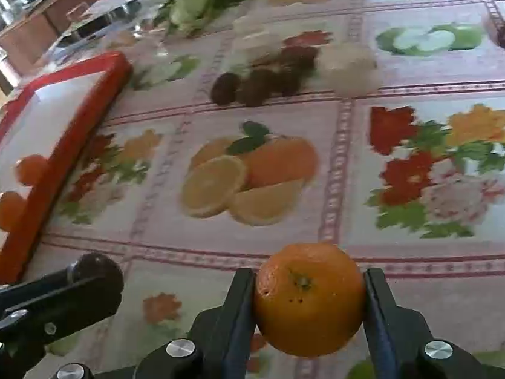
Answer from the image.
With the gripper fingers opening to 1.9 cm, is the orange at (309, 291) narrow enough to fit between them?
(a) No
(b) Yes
(a) No
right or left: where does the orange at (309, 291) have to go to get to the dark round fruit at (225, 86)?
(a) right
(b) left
(b) left
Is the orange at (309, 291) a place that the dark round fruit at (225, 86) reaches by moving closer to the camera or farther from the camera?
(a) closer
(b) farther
(a) closer
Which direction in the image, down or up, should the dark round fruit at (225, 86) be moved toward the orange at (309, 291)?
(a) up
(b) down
(b) down
